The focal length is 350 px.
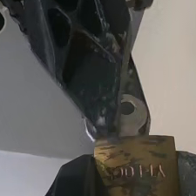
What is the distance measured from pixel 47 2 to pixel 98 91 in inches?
1.15

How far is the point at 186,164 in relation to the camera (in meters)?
0.086

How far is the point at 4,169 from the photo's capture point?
0.863 metres

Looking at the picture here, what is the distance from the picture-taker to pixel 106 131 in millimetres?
101

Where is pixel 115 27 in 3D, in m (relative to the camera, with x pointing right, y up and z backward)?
(0.005, 0.019, -0.096)

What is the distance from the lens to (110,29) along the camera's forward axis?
0.313 ft

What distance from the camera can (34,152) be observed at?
2.978 feet

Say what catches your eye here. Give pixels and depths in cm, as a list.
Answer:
- brass padlock [135,187]: 9.0 cm
- silvery key [128,109]: 10.6 cm

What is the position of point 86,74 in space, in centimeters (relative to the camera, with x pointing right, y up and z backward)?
(-0.3, 0.6, -9.7)

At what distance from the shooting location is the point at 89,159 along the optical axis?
9.1cm

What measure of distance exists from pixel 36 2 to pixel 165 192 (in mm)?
67

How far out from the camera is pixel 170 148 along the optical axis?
0.308 feet

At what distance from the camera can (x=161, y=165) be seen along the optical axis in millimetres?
92
